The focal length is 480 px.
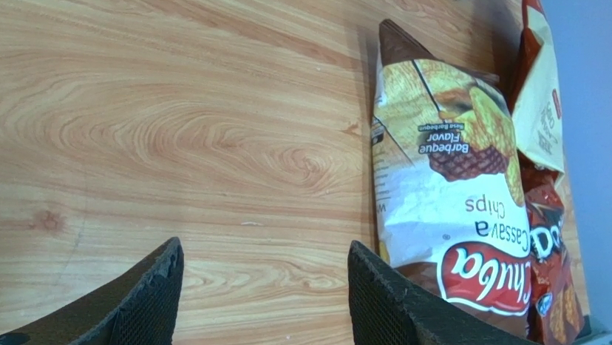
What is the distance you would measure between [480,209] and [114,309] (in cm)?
34.7

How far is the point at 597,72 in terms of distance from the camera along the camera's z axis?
79.7cm

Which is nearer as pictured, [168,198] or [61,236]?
[61,236]

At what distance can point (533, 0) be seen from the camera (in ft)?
2.00

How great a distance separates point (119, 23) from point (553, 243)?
45.3cm

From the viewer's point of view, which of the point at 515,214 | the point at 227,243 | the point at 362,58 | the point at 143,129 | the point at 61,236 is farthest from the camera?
the point at 362,58

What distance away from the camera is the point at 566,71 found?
0.82 meters

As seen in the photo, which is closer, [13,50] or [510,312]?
[13,50]

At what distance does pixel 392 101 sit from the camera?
42.3cm

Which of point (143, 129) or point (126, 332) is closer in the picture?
point (126, 332)

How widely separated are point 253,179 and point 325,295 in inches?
4.17

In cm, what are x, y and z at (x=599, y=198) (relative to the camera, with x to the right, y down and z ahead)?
(45.6, 4.1, 78.5)

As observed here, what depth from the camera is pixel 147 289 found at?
0.324ft

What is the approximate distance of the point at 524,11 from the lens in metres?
0.60

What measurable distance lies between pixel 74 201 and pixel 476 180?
11.70 inches

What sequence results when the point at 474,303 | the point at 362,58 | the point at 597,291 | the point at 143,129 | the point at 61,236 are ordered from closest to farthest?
the point at 61,236 → the point at 143,129 → the point at 474,303 → the point at 362,58 → the point at 597,291

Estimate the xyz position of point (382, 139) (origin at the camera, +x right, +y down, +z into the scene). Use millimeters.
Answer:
(65, -28, 424)

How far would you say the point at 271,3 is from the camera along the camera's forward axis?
38.5cm

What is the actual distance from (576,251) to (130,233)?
69.0cm

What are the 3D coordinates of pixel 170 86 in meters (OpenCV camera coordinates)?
(-0.088, -0.056, 0.306)

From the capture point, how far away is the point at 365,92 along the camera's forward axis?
1.474ft

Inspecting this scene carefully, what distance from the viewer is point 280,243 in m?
0.34

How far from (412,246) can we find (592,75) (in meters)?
0.60
